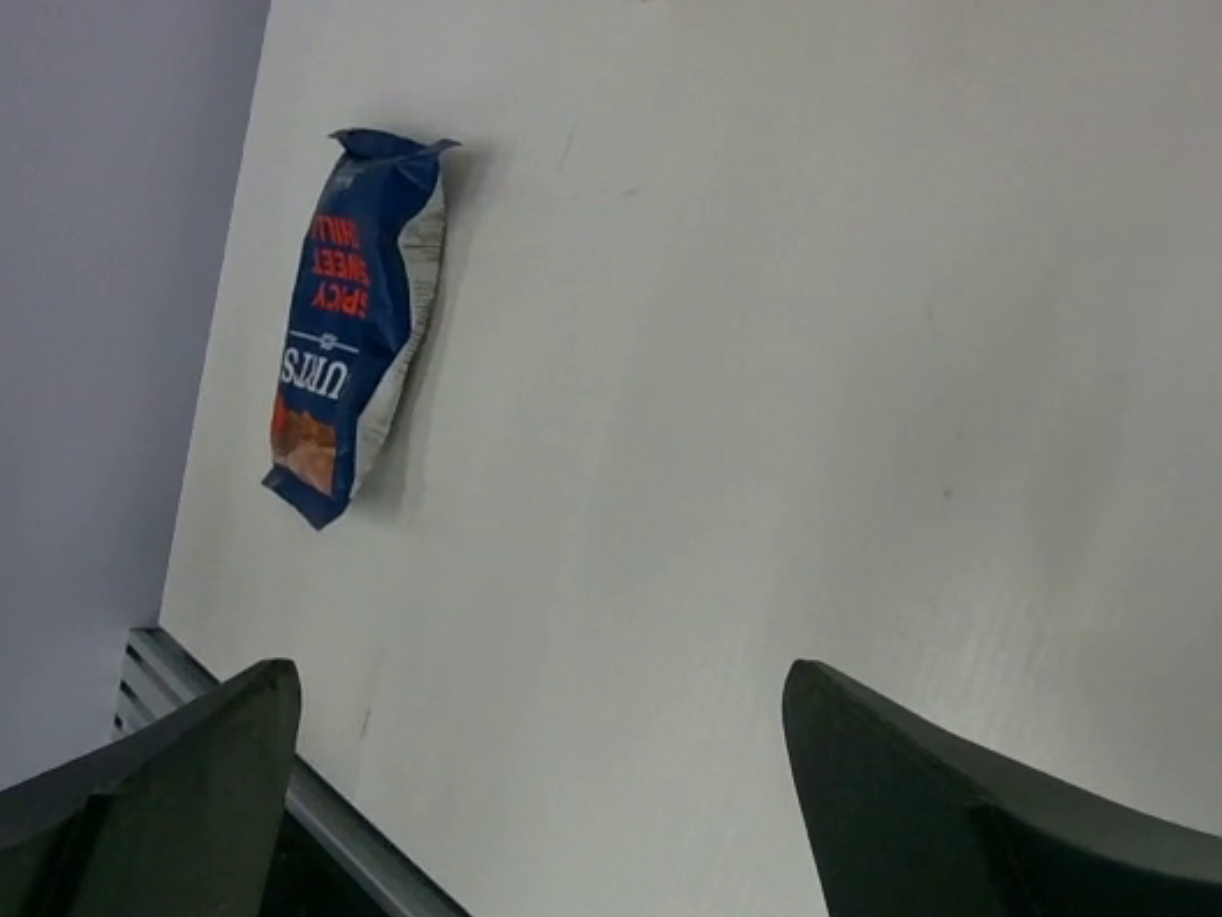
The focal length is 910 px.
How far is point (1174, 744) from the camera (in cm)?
20.6
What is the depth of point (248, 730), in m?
0.127
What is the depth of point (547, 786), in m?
0.354
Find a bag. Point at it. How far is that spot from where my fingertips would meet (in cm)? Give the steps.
Where the fingertips would meet: pixel (537, 684), depth ≈ 14.9 cm
Bag: pixel (371, 248), depth ≈ 41.2 cm
Forward = object depth − fingertip depth = 41.2 − 14.9 = 26.3 cm
Right of the fingertips ≈ -7.9 cm
Down from the fingertips ≈ -16.4 cm
Distance = √(forward² + right² + down²) = √(26.3² + (-7.9)² + (-16.4)²) = 32.0 cm
